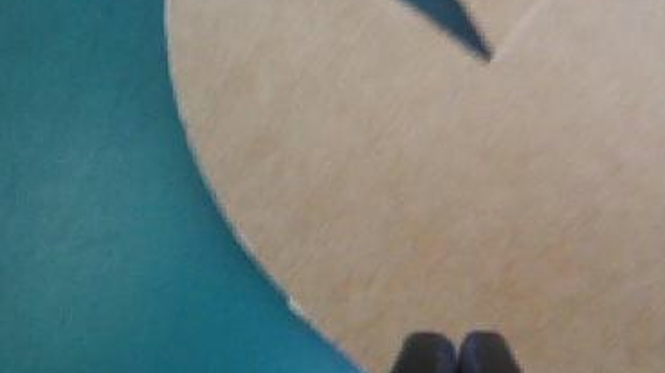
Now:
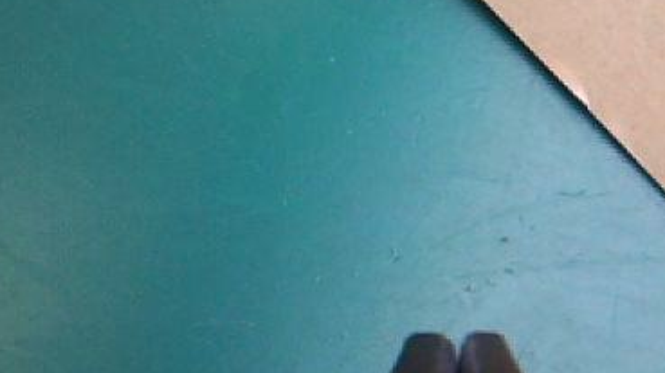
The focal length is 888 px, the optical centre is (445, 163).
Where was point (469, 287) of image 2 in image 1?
out of view
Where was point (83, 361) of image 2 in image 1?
out of view
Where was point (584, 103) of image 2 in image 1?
out of view
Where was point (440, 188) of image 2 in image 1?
out of view
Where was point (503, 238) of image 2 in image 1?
out of view
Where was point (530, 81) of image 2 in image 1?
out of view
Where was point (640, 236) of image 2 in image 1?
out of view
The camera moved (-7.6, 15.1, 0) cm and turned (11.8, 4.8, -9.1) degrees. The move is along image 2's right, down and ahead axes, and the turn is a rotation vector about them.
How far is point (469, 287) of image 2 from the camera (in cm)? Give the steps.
In image 1: out of view, so can't triangulate
Depth ≈ 21.6 cm
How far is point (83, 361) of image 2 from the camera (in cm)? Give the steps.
In image 1: out of view, so can't triangulate
Depth ≈ 21.7 cm
